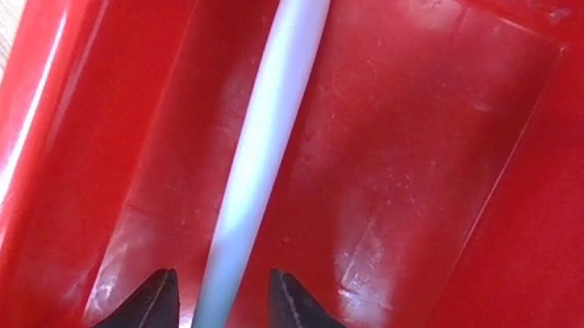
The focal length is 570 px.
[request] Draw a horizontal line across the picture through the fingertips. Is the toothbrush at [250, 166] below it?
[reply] No
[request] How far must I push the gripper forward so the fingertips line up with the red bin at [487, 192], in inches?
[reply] About 1.0 in
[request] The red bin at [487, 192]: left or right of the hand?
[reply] Right
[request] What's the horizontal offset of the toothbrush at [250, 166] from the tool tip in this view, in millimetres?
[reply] 12 mm to the right
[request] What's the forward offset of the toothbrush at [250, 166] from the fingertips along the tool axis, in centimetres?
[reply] About 1.1 cm
